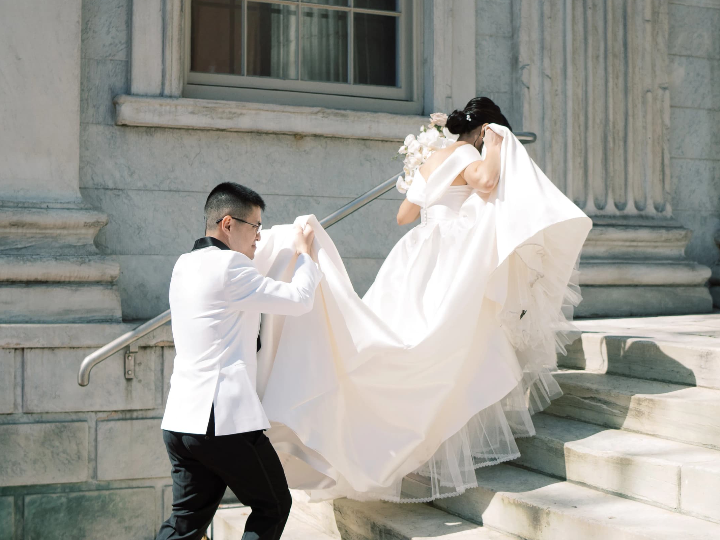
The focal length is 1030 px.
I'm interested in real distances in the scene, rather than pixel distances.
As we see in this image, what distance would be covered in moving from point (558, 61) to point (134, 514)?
4.47 m

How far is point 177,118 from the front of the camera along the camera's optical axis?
681 cm

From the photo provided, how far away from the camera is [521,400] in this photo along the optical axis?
4800mm

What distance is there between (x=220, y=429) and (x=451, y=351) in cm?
119

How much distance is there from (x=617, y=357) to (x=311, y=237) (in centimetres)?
187

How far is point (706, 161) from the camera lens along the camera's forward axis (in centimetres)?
825

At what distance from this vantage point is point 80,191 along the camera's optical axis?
263 inches

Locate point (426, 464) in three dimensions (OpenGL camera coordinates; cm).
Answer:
(30, -88, -464)

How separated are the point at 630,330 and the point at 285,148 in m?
2.65

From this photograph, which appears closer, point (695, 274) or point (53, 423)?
point (53, 423)

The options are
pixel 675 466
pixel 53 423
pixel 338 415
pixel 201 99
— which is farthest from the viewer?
pixel 201 99

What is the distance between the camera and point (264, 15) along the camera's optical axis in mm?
7478

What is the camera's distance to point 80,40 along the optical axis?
6627mm

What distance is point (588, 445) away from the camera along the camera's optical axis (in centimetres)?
437

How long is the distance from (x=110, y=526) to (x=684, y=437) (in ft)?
11.1

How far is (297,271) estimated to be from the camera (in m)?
4.15

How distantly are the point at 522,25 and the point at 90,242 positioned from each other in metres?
3.54

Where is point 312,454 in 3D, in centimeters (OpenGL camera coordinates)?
(-20, -79, -448)

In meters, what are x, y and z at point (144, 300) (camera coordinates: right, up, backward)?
(-1.38, -0.19, -6.79)

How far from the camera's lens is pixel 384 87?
25.2 feet

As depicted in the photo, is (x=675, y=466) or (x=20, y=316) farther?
(x=20, y=316)

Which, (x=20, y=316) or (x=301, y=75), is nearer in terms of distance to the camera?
(x=20, y=316)

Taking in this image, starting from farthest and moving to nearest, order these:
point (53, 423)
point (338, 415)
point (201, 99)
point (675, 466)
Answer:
1. point (201, 99)
2. point (53, 423)
3. point (338, 415)
4. point (675, 466)
